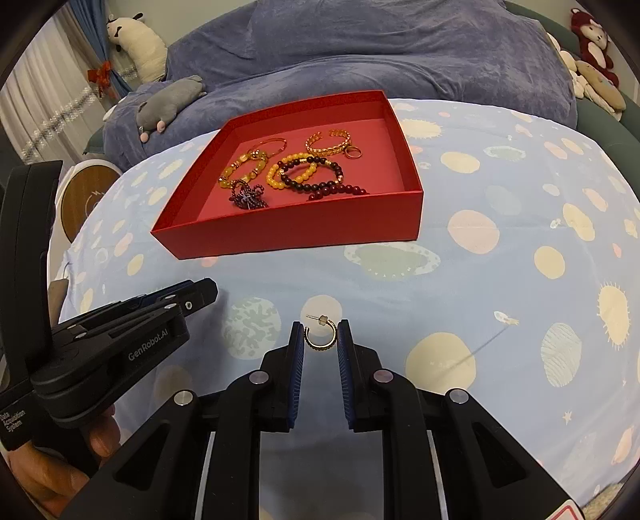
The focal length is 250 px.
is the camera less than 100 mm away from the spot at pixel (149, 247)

nope

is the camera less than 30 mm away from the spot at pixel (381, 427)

nope

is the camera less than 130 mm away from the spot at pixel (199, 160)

nope

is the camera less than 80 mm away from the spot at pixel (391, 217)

nope

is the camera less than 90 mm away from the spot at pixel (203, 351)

nope

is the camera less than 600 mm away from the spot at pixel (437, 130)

yep

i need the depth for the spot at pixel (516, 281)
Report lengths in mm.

approx. 147 mm

